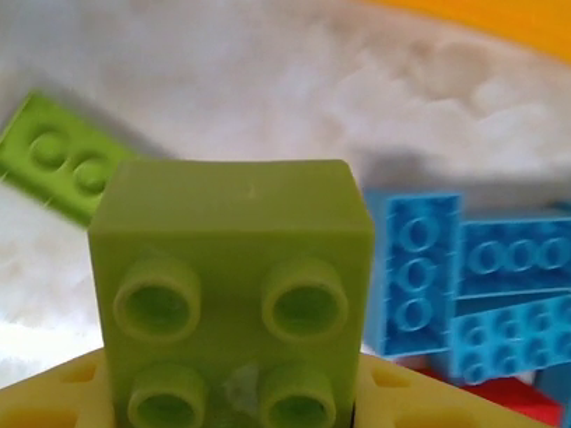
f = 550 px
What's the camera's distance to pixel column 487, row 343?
It's 23.9 centimetres away.

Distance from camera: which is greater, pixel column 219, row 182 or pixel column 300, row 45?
Probably pixel column 300, row 45.

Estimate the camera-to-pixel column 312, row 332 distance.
Pixel column 312, row 332 sits about 6.6 centimetres away.

